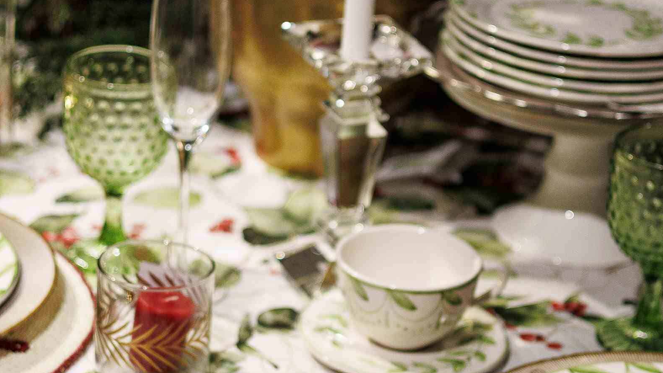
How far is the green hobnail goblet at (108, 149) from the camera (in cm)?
132.3
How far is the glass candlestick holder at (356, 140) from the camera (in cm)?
135.0
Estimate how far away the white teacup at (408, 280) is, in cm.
119.9
